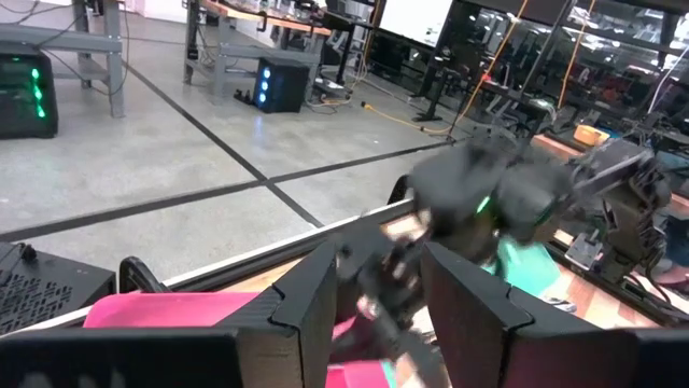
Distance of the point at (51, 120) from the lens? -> 206 cm.
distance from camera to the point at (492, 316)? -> 6 cm.
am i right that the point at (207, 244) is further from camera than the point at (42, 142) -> No.
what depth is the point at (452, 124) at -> 480 cm.
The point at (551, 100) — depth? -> 399 cm.
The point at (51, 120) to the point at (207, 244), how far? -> 133 cm.
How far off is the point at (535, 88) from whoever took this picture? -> 421 cm.
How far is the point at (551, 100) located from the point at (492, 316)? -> 469 cm.
